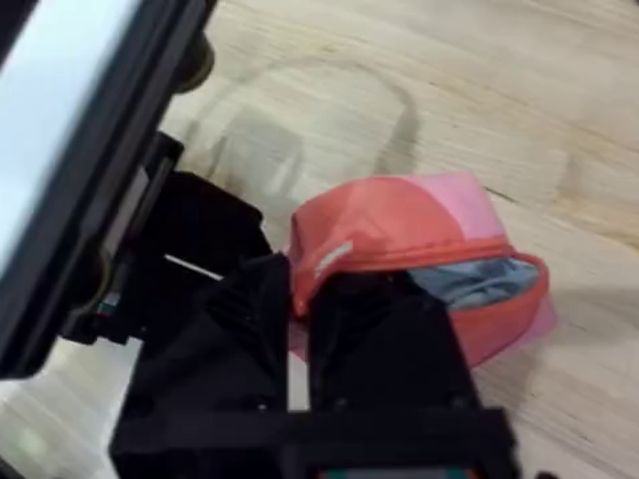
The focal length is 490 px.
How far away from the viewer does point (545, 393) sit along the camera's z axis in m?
0.33

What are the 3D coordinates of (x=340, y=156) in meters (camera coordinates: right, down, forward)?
(0.016, -0.065, 0.381)

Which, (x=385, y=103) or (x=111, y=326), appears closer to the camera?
(x=111, y=326)

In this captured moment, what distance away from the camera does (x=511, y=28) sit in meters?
0.37

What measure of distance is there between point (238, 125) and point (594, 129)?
0.868ft

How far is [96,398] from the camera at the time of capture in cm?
39.8

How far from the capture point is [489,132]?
360 millimetres

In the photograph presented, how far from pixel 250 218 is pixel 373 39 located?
0.22 m

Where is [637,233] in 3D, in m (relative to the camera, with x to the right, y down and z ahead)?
(0.208, -0.004, 0.330)

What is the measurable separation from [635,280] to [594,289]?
2.5 centimetres

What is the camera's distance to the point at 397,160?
0.37 metres

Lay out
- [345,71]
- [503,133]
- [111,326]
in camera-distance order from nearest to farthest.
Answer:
[111,326] < [503,133] < [345,71]

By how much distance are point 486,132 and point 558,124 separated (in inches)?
1.87

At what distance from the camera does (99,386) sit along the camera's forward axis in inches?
15.69

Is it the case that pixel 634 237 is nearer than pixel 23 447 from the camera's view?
Yes

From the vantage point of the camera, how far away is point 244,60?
41.2cm

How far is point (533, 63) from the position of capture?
1.183 ft

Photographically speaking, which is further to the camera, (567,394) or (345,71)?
(345,71)

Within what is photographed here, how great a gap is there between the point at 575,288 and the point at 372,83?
0.21 metres

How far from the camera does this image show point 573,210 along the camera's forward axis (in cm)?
34.1

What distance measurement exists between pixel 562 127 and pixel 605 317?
0.13 m

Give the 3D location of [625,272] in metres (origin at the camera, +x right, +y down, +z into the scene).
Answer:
(0.199, 0.021, 0.329)

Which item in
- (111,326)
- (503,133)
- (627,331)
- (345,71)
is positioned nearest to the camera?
(111,326)
